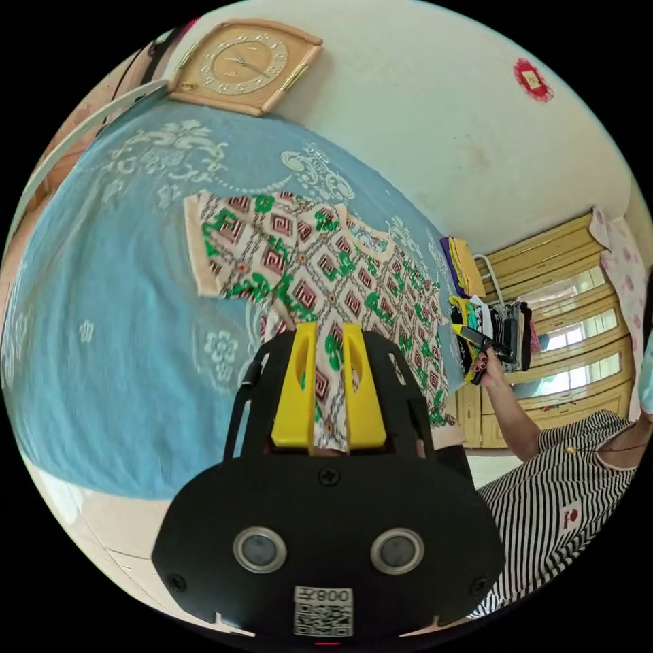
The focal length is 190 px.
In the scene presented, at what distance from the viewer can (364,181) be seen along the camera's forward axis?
591mm

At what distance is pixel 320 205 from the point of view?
389mm

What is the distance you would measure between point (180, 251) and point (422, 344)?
0.596m

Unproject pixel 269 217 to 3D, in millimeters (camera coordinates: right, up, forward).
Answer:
(-109, 211, 305)

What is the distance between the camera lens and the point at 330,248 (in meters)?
0.380

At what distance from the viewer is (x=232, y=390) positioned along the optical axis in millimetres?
213

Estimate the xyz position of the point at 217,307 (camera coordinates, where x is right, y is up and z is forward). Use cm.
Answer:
(-14.5, 3.1, 22.3)

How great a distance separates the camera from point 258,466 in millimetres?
48

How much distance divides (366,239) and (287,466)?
53.4 centimetres

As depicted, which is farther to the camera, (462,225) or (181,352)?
(462,225)

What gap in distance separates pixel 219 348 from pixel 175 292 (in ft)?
0.305

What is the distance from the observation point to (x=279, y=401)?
7.4 centimetres

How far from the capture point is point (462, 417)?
1.567 metres

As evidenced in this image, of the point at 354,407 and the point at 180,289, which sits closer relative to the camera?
the point at 354,407

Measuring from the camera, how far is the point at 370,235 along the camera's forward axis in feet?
1.625

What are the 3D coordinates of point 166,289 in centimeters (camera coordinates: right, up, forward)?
(-20.4, 5.3, 18.3)

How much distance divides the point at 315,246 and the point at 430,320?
45.5 centimetres

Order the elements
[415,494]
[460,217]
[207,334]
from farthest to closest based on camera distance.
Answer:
[460,217] > [207,334] > [415,494]

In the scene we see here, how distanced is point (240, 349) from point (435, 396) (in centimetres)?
52.8

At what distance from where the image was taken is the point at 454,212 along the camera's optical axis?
96.7cm

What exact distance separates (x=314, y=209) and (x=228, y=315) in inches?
12.13

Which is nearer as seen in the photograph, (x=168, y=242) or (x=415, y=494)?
(x=415, y=494)

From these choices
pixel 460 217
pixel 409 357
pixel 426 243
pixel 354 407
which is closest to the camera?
pixel 354 407
